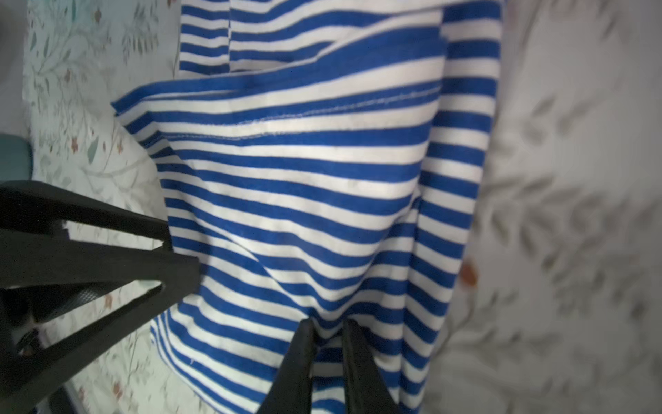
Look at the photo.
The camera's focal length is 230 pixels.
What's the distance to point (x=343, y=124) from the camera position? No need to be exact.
Roughly 3 in

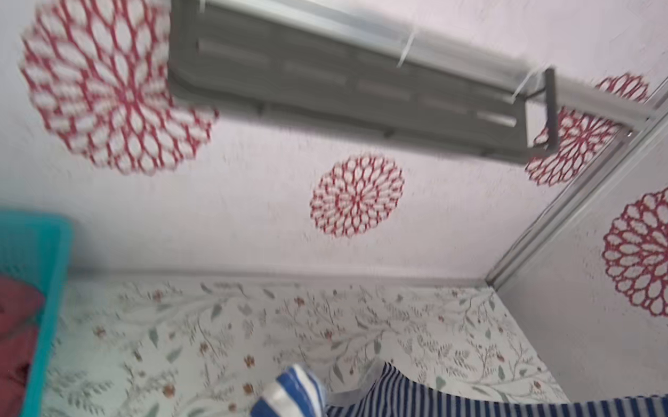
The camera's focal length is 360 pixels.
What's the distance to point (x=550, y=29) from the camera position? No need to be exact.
Roughly 21 in

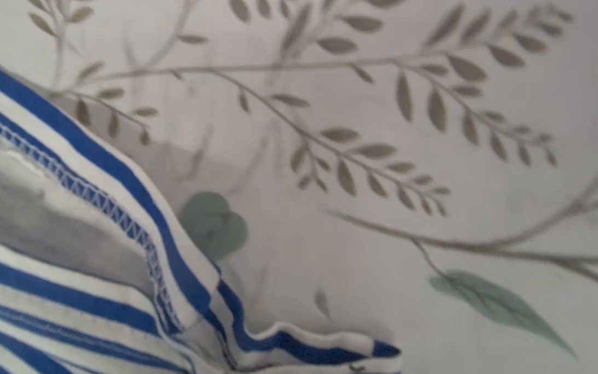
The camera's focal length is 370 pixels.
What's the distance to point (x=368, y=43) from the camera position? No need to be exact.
Roughly 4 in

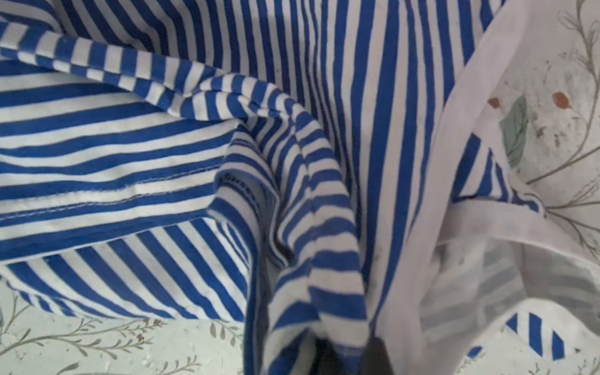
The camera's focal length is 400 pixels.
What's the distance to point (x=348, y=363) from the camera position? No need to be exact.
Roughly 3 in

